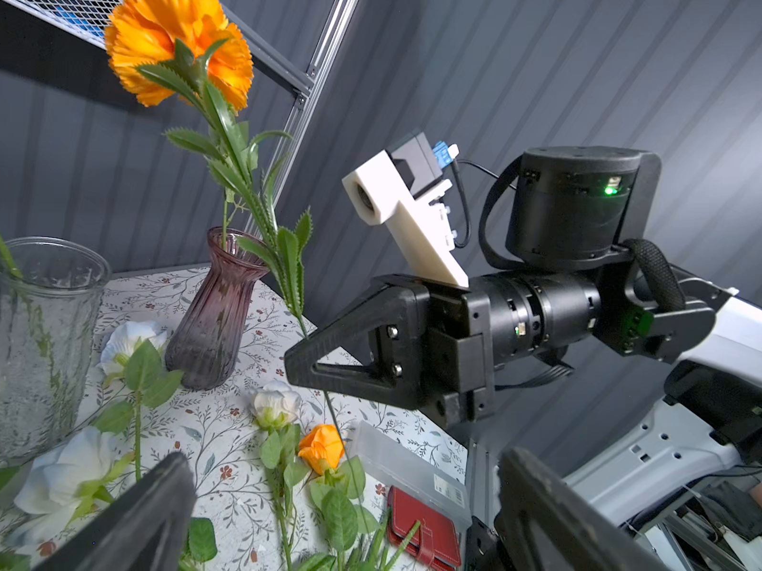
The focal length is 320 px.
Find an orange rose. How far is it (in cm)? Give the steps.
Location: (322, 445)
Opposite edges: (309, 433), (338, 463)
Size in the image = sqrt((338 - 309)^2 + (463 - 433)^2) = 42 px
Real size: about 5.5 cm
Depth = focal length * real size / size in the image = 320 * 5.5 / 42 = 41.9 cm
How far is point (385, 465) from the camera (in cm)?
49.7
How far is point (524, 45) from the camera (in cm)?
57.7
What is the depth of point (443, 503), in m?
0.492
